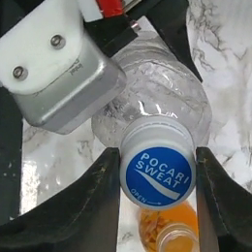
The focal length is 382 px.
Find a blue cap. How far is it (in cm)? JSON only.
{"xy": [158, 172], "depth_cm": 13.5}
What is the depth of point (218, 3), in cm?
46.0
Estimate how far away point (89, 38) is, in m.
0.15
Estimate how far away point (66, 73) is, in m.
0.15
